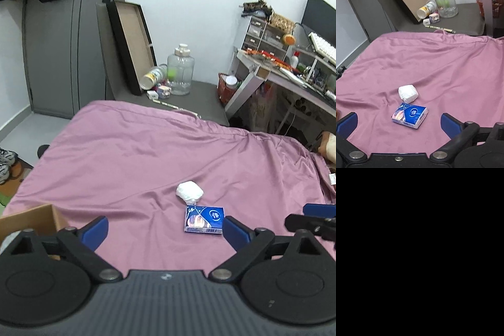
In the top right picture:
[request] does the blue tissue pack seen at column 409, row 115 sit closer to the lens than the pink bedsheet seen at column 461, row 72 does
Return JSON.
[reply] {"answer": true}
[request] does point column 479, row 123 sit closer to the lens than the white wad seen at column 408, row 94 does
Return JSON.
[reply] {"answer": true}
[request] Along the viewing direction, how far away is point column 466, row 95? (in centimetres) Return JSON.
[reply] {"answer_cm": 32.6}
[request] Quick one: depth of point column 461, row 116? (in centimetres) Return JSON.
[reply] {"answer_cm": 29.1}
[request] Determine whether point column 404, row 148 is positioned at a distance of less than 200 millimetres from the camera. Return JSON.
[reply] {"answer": false}
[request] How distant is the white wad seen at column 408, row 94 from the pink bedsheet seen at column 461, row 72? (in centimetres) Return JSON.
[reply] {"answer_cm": 15.3}
